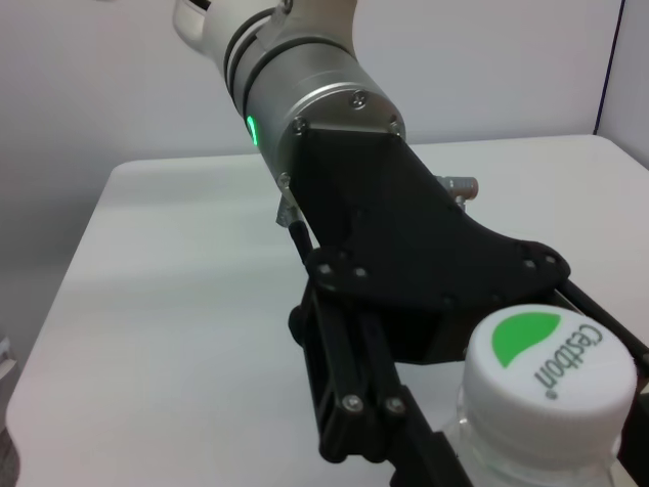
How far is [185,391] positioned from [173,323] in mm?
75

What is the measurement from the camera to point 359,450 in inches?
6.05

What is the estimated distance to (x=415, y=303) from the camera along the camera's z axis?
0.577 ft

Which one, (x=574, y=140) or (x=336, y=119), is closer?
(x=336, y=119)

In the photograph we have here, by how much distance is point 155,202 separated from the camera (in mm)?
649

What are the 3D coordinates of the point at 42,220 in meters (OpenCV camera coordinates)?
(-0.342, -0.028, 0.764)

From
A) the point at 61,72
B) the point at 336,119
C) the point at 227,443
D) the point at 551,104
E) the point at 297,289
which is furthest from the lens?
the point at 551,104

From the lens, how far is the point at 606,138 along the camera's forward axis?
779mm

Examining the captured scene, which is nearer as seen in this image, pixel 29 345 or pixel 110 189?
pixel 110 189

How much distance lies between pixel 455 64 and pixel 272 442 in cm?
50.8

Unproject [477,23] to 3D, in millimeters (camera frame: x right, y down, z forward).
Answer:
(171, -246, 696)

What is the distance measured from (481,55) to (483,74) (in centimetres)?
2.3

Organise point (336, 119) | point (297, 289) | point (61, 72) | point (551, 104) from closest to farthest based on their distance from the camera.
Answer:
1. point (336, 119)
2. point (297, 289)
3. point (61, 72)
4. point (551, 104)

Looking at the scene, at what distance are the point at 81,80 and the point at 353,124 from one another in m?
0.51

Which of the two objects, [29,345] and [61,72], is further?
[29,345]

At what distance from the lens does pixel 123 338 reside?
466mm

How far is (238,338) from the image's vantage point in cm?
46.2

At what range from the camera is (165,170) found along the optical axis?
0.71m

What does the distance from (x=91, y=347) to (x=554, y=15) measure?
59.5 centimetres

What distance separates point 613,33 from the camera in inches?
28.47

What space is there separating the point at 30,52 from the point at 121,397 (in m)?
0.42

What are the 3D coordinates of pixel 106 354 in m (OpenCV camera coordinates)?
(-0.156, 0.080, 0.451)

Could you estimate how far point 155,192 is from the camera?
66.7 cm
